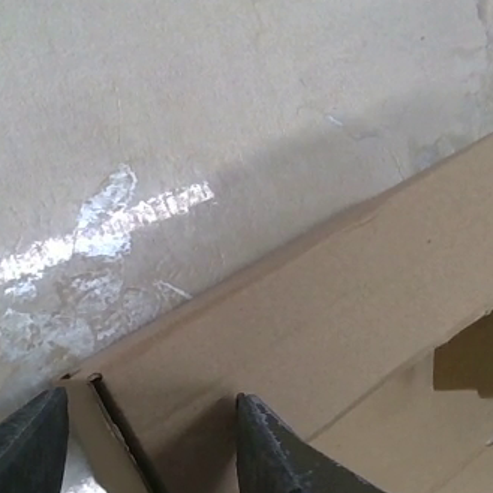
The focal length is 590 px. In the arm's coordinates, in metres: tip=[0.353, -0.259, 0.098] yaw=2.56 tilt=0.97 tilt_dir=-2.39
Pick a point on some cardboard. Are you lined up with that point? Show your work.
Cardboard: at (474, 264)
Where the gripper would land if lowered vertically: (149, 403)
Offset right in the image ≈ 0.101 m
Offset up in the image ≈ 0.040 m
Image right, in the arm's axes = (cos(yaw), sin(yaw)) = (cos(2.56), sin(2.56)) = (-0.836, 0.549)
Image up, in the arm's axes = (-sin(yaw), cos(yaw)) = (-0.549, -0.836)
Move = offset right · image right + offset up · image up = 0.101 · (-0.836, 0.549) + 0.040 · (-0.549, -0.836) = (-0.106, 0.022) m
New position = tip + move = (0.353, -0.259) + (-0.106, 0.022) = (0.247, -0.237) m
Distance to move = √((-0.106)² + 0.022²) = 0.108 m
Lined up (within 0.02 m)? 0.108 ≥ 0.02, so no
